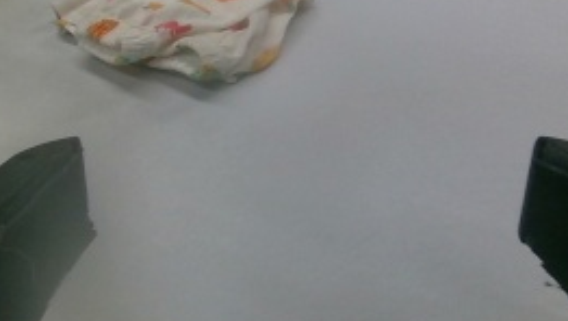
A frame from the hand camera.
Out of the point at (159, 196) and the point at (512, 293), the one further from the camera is the point at (159, 196).
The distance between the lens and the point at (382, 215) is 19.3cm.
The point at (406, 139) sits 22.7cm from the camera.
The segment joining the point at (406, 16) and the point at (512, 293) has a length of 21.2cm.
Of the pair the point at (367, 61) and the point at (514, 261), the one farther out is the point at (367, 61).
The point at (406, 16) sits 32.2cm from the camera.
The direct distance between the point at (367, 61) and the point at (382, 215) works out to 12.0cm.
